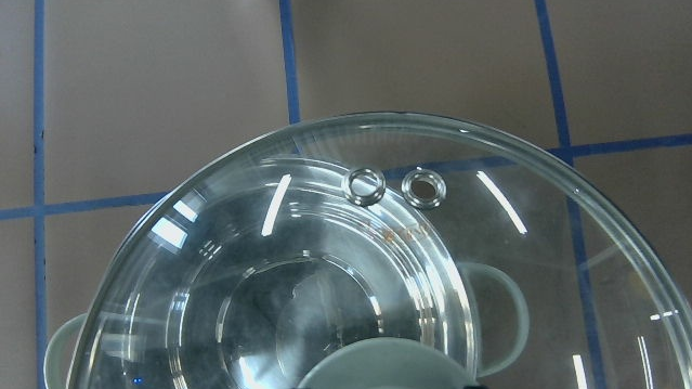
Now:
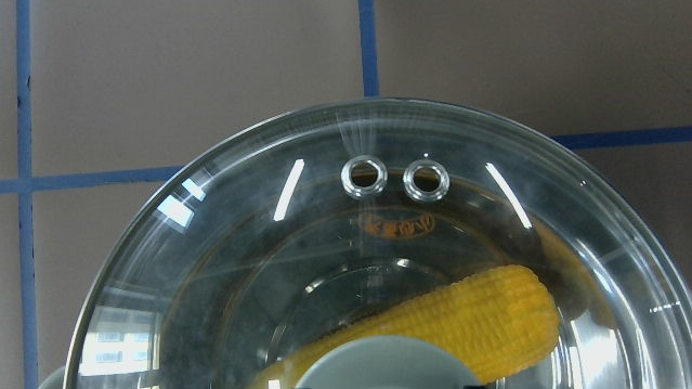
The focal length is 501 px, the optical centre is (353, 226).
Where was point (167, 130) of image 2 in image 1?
[146, 167]
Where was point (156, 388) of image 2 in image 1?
[135, 337]
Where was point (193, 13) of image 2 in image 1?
[164, 81]
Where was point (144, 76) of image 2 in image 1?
[129, 128]
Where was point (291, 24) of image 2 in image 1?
[236, 87]
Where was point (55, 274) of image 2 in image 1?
[62, 276]
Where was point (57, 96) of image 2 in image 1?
[64, 145]
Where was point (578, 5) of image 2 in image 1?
[443, 68]
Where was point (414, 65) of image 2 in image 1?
[326, 114]
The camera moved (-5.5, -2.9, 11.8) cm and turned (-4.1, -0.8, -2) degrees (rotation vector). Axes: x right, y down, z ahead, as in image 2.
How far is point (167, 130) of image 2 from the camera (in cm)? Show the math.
Same point in image 1: (146, 167)
Lens distortion: small
Corrected for the turn = (146, 167) rotated by (4.1, 0.8, 2) degrees = (155, 124)
Shift in x = 155 - 167 = -12 px
Pixels from centre = 155 - 353 = -198 px
Depth = (focal length · move right - pixels from centre · move ahead) / shift = (501 · (-5.5) - (-198) · 11.8) / (-12) = (-2755.5 - (-2336.4)) / (-12) = -419.1 / (-12) = 34.9 cm
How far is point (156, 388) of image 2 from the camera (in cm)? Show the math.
Same point in image 1: (135, 337)
Lens distortion: small
Corrected for the turn = (135, 337) rotated by (4.1, 0.8, 2) degrees = (143, 292)
Shift in y = 292 - 388 = -96 px
Pixels from centre = 292 - 226 = 66 px
Depth = (focal length · move down - pixels from centre · move ahead) / shift = (501 · (-2.9) - 66 · 11.8) / (-96) = (-1452.9 - 778.8) / (-96) = -2231.7 / (-96) = 23.2 cm
